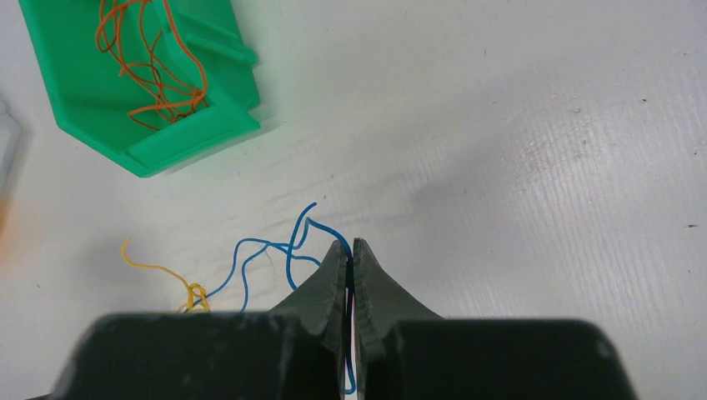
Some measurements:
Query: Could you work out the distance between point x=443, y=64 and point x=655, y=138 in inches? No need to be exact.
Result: roughly 5 inches
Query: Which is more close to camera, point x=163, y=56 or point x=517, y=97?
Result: point x=517, y=97
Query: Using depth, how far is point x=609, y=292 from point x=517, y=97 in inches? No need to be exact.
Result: roughly 5 inches
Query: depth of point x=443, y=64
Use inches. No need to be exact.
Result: roughly 9 inches
